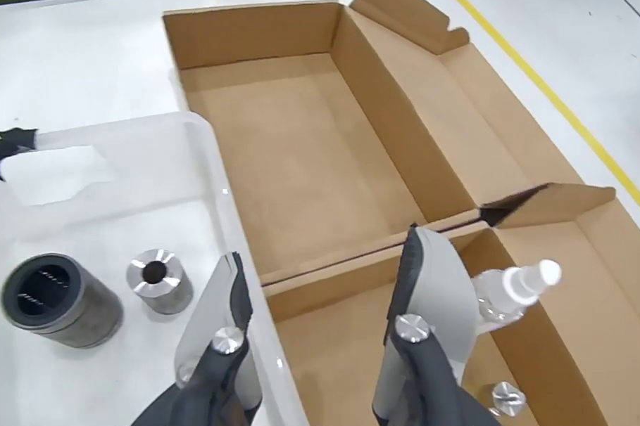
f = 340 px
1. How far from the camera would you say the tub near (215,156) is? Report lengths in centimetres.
25 cm
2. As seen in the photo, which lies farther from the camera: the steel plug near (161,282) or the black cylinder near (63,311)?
The steel plug
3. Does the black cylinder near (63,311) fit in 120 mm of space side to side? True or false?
True
